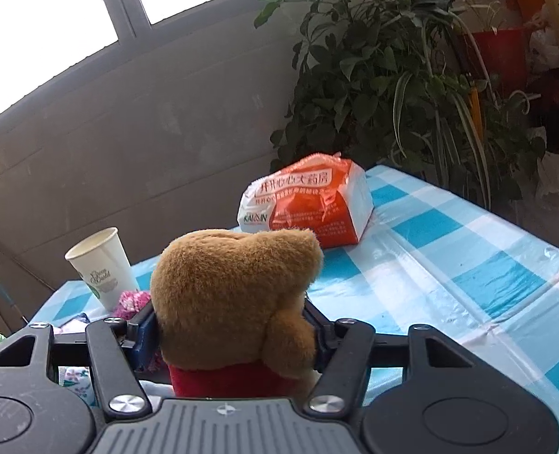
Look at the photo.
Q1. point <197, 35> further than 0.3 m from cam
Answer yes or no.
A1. Yes

